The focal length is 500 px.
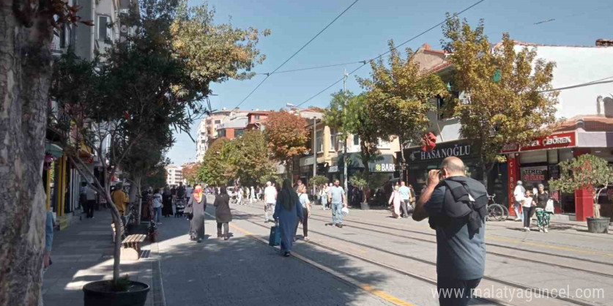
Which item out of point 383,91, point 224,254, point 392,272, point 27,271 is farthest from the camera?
point 383,91

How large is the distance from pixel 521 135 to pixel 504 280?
14507mm

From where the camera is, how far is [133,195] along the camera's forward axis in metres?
21.6

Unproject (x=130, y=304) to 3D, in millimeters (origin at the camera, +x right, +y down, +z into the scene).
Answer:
(-1861, 1609, 5254)

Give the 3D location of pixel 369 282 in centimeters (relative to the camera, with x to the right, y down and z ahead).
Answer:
(102, 209, 804)

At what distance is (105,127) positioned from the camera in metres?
7.94

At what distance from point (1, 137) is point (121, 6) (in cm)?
3594

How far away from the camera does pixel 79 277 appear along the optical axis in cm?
865

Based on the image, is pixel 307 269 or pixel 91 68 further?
pixel 307 269

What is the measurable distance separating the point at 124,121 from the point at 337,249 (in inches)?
250

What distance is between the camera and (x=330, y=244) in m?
12.9

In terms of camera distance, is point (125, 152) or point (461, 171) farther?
point (125, 152)

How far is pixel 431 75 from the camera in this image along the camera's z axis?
28509 millimetres

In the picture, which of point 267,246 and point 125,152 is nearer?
point 125,152

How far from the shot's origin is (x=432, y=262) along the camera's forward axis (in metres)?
9.86

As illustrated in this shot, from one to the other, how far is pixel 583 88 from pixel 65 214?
2501 cm

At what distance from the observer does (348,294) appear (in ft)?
23.6

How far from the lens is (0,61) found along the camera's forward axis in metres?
3.13

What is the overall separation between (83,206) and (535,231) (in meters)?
21.8

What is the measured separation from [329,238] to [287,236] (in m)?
3.60

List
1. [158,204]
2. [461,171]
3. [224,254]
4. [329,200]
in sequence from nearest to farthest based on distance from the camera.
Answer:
[461,171], [224,254], [158,204], [329,200]

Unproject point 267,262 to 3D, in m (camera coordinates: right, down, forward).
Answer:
(-0.81, 2.27, 10.32)

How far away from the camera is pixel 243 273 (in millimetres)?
9083
